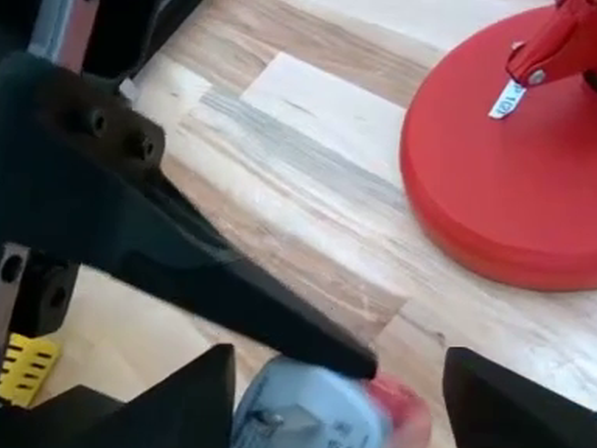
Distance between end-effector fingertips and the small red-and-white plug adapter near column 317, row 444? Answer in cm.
Measured from the fingertips, the small red-and-white plug adapter near column 317, row 444 is 2.3 cm away.
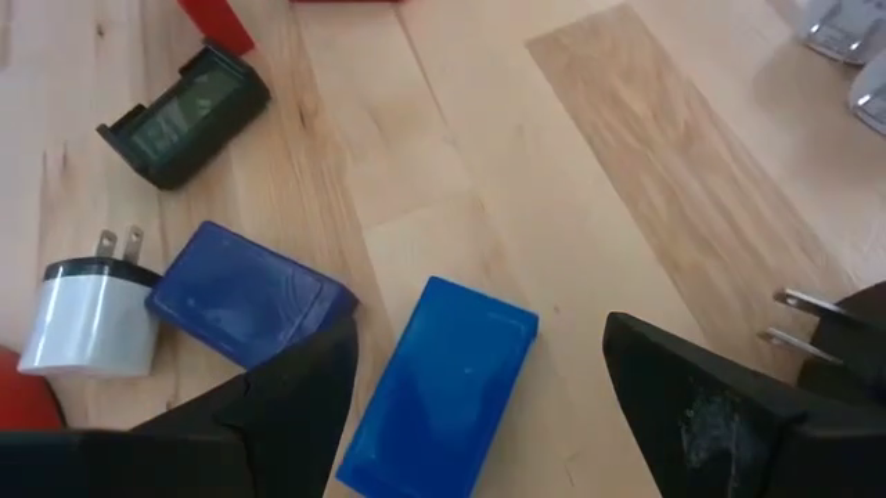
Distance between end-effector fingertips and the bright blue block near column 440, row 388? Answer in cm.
Measured from the fingertips, the bright blue block near column 440, row 388 is 2.3 cm away.
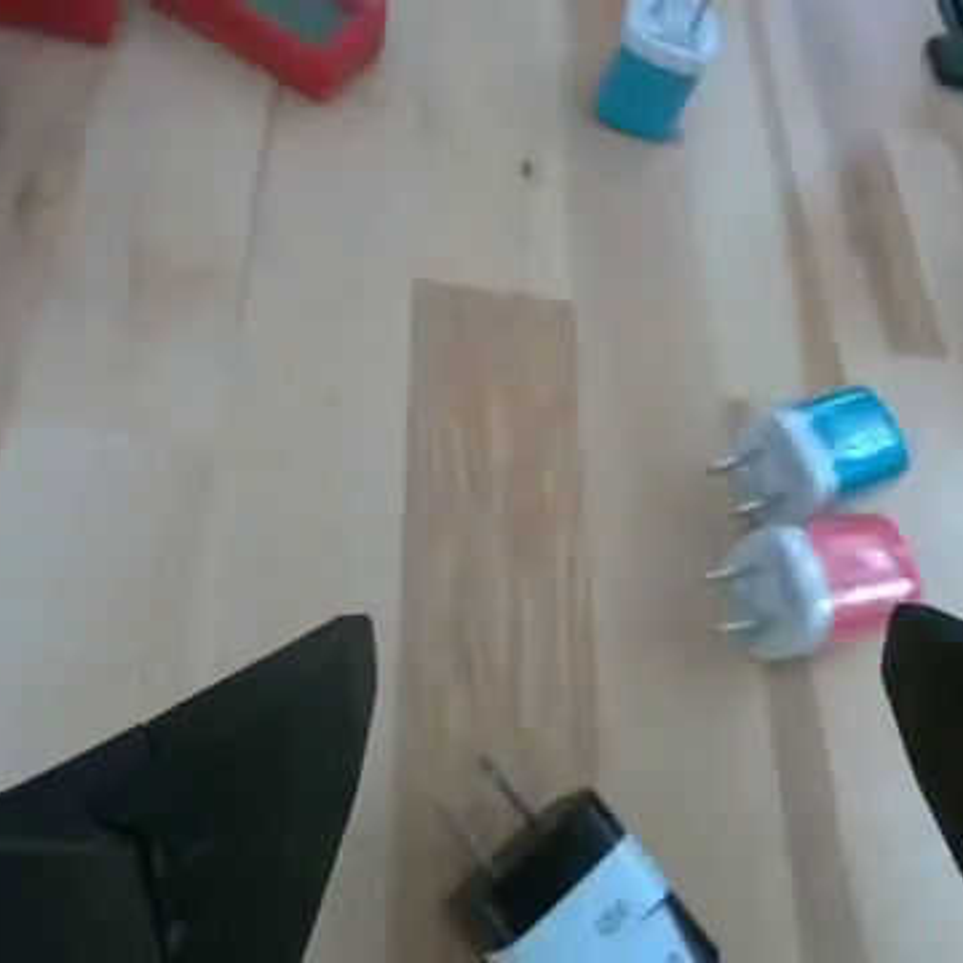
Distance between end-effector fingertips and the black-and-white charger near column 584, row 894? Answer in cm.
Measured from the fingertips, the black-and-white charger near column 584, row 894 is 6.6 cm away.
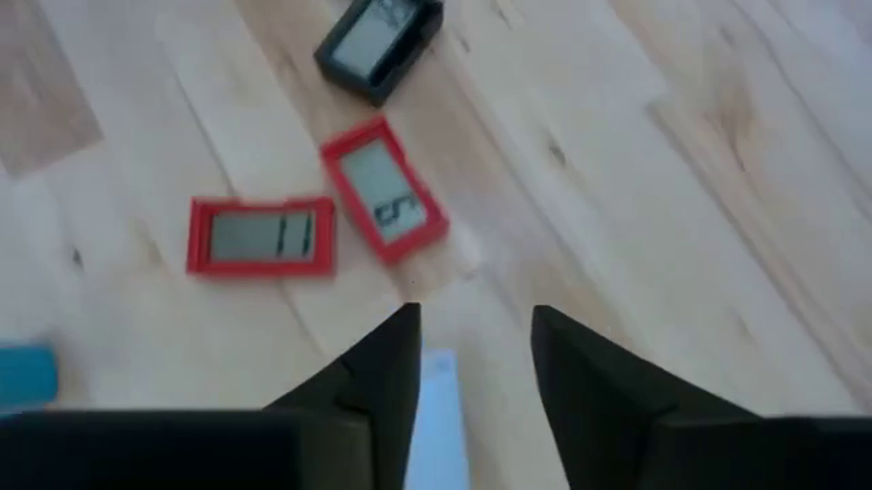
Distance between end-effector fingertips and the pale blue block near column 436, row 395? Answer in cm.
Measured from the fingertips, the pale blue block near column 436, row 395 is 8.2 cm away.
